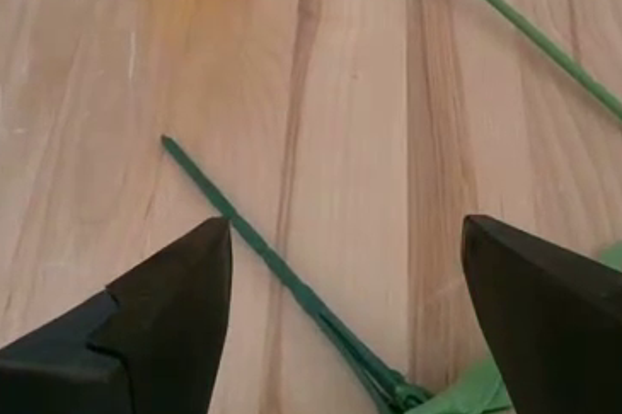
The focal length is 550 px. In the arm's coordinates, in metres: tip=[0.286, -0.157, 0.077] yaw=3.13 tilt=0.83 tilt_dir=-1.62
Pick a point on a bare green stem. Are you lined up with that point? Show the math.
Bare green stem: pixel (304, 293)
Spot straight below the gripper: (314, 323)
Offset right in the image ≈ -0.003 m
Offset up in the image ≈ 0.010 m
Image right, in the arm's axes = (cos(yaw), sin(yaw)) = (cos(3.13), sin(3.13)) = (-1.000, 0.012)
Image up, in the arm's axes = (-sin(yaw), cos(yaw)) = (-0.012, -1.000)
Move = offset right × image right + offset up × image up = -0.003 × (-1.000, 0.012) + 0.010 × (-0.012, -1.000) = (0.003, -0.010) m
Goal = tip + move = (0.286, -0.157) + (0.003, -0.010) = (0.289, -0.167) m
Length of the move = √(0.003² + (-0.010)²) = 0.010 m
Lined up (within 0.02 m)? 0.010 < 0.02, so yes
